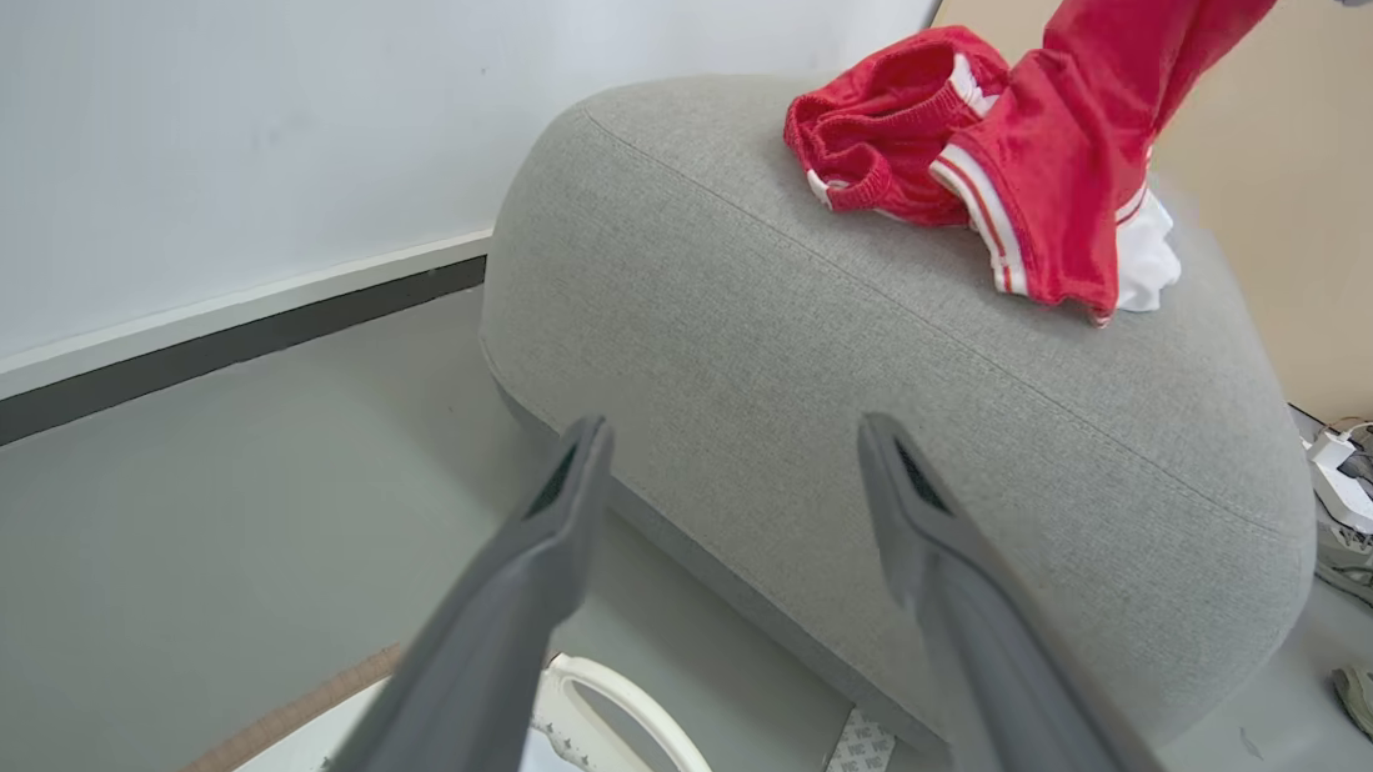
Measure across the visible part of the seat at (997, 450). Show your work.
Physical size: about 53.5 cm
Edges: (487, 261), (1314, 568)
Size in pixels = sqrt((1314 - 487)^2 + (568 - 261)^2) = 882 px
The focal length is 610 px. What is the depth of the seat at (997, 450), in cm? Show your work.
Distance from the camera = focal length * physical size / size in pixels = 610 * 53.5 / 882 = 37.0 cm
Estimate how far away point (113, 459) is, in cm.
43.9
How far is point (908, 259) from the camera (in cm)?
34.7
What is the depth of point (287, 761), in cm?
25.1
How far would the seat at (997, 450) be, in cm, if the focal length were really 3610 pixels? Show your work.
Distance from the camera = focal length * physical size / size in pixels = 3610 * 53.5 / 882 = 219.0 cm
